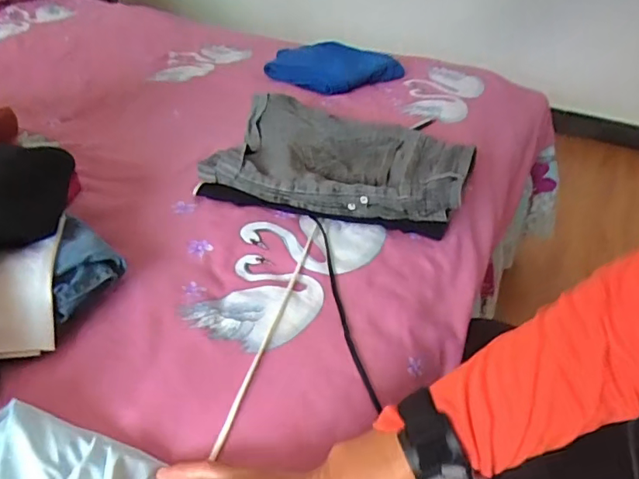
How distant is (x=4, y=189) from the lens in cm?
59.9

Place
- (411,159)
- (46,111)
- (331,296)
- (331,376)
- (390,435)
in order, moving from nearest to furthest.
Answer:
(390,435), (331,376), (331,296), (411,159), (46,111)

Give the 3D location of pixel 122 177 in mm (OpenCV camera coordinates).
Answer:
(-297, -93, 820)

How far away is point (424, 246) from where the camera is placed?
72.5 centimetres

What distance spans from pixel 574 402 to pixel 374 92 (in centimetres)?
88.1

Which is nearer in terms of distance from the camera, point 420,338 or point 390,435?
point 390,435

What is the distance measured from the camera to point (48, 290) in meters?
0.515

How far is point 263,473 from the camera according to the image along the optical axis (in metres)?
0.399

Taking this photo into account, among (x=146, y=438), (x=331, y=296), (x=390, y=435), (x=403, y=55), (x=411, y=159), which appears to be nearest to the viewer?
(x=390, y=435)

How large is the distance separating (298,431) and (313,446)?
1.8cm

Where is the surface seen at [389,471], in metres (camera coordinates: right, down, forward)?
(0.046, 0.154, 0.352)

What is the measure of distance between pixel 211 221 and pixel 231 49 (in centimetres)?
87.4

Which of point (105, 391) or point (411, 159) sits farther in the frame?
point (411, 159)

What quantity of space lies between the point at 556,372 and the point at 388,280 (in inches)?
12.22

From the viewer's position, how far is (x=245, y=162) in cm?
75.5

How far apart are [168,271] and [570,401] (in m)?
0.445

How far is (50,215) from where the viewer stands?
0.606 meters

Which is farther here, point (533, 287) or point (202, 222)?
point (533, 287)

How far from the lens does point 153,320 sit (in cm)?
54.6

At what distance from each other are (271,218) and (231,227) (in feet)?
0.184

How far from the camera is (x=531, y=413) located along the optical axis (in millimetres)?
333

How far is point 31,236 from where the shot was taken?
58.8 centimetres

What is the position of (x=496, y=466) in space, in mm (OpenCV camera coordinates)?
(117, 150, 349)
